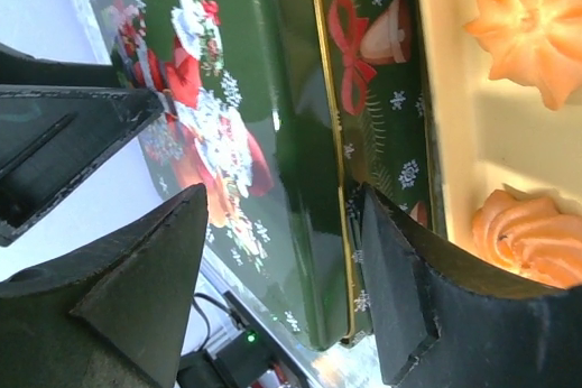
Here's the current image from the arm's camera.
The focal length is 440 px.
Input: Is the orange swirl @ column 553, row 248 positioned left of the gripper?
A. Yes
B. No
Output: B
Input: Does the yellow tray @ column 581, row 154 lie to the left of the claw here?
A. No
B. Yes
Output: A
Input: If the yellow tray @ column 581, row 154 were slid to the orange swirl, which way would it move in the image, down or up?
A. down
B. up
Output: A
